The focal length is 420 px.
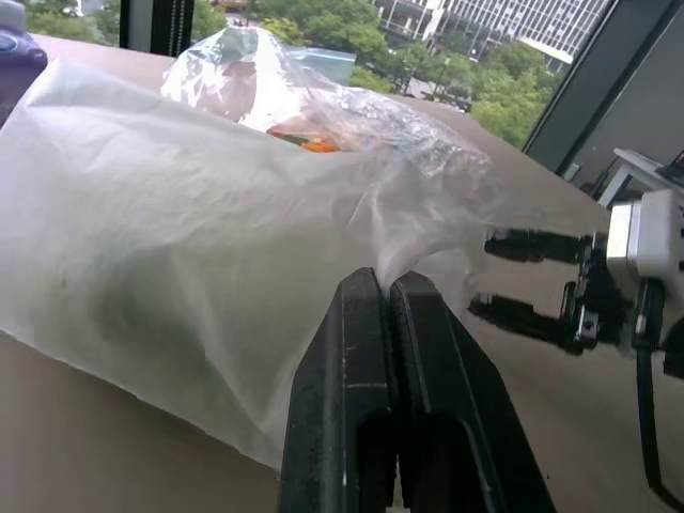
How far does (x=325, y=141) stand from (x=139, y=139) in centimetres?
22.5

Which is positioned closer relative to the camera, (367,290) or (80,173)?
(367,290)

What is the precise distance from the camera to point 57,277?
138 millimetres

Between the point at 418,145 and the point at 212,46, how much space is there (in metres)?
0.220

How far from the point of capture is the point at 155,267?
0.127 metres

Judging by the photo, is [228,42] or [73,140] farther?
[228,42]

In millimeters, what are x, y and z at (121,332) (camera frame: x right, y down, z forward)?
(-72, 24, 136)

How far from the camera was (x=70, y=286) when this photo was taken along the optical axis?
13.7 cm

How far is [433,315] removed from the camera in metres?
0.072

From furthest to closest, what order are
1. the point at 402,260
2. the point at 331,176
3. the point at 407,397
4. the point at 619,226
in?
the point at 619,226
the point at 331,176
the point at 402,260
the point at 407,397

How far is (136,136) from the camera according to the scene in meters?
0.163

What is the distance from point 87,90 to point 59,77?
0.053 ft

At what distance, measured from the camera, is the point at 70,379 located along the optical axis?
155 mm

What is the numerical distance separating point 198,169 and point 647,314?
0.191 m

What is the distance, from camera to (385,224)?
0.363 ft

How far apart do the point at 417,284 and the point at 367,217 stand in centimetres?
4.0

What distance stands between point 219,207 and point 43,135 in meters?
0.089

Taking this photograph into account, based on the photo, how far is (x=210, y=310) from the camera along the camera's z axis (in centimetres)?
11.9

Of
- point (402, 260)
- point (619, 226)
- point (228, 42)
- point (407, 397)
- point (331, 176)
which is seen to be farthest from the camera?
point (228, 42)

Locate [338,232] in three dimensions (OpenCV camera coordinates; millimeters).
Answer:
(-1, -8, 119)

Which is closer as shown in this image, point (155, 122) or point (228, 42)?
point (155, 122)

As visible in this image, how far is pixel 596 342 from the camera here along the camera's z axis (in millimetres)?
215

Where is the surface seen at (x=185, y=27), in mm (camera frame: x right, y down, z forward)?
(-289, -428, 763)
